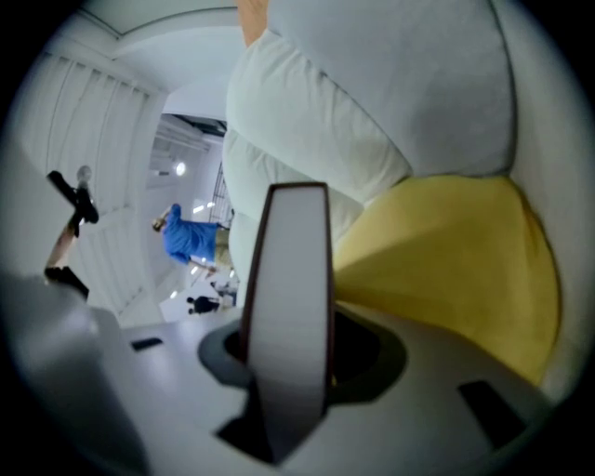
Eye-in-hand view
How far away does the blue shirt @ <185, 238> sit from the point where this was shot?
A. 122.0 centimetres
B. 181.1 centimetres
A

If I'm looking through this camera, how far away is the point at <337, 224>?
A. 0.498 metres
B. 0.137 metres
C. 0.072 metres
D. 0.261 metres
D

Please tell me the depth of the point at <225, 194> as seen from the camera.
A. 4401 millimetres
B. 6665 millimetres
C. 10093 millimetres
B

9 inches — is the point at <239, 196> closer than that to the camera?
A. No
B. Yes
A

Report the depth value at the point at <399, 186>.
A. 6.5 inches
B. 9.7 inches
A

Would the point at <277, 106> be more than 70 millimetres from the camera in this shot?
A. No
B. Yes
B

